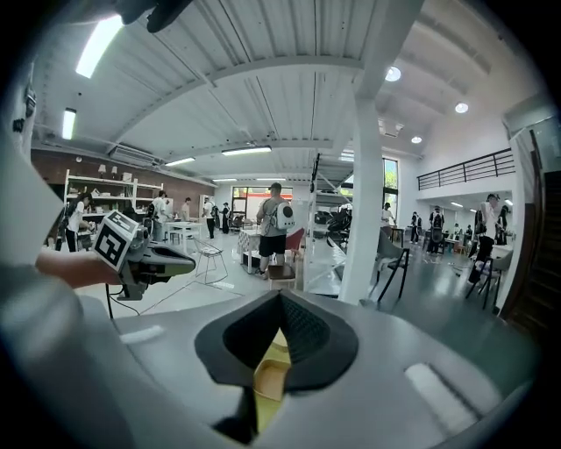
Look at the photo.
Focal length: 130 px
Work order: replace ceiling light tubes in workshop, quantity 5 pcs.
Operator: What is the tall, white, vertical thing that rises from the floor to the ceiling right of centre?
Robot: It is a white support column.
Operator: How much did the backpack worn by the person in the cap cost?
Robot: The photo can't show that.
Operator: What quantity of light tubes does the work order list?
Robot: 5 pcs
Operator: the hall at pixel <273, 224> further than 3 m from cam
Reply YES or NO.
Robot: NO.
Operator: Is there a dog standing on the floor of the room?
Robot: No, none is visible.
